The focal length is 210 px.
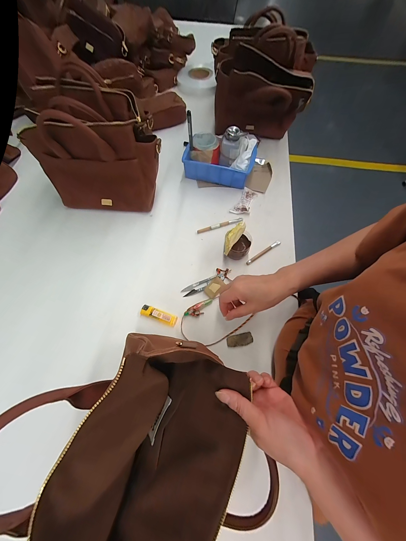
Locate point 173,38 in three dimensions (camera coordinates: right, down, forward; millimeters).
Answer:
(-118, -935, 838)

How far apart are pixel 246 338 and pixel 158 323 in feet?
0.615

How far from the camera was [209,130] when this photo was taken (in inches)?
38.94

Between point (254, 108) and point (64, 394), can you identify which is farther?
point (254, 108)

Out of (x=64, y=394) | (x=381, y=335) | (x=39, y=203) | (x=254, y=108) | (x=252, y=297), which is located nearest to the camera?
(x=381, y=335)

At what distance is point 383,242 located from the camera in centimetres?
28.1

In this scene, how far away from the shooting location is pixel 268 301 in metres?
0.348

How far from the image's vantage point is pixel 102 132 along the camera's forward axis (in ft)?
1.374

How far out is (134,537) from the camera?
0.225m

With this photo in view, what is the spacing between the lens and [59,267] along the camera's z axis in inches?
21.51

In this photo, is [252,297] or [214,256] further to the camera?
[214,256]

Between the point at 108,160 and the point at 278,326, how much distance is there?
52.4 centimetres

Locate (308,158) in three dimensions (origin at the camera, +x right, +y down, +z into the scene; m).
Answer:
(1.053, -1.112, 2.069)

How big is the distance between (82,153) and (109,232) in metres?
0.193

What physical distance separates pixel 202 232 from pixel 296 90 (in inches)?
19.04

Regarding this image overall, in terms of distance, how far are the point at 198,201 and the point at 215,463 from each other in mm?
549

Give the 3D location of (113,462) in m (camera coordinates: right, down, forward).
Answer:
(-0.093, 0.201, 0.218)

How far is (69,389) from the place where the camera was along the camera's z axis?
22.4 cm

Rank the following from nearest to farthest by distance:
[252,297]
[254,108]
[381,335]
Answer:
[381,335] → [252,297] → [254,108]

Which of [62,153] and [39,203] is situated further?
[39,203]

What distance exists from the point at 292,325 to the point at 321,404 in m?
0.171

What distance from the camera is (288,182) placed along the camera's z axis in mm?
677

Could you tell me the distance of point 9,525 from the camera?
0.185 m
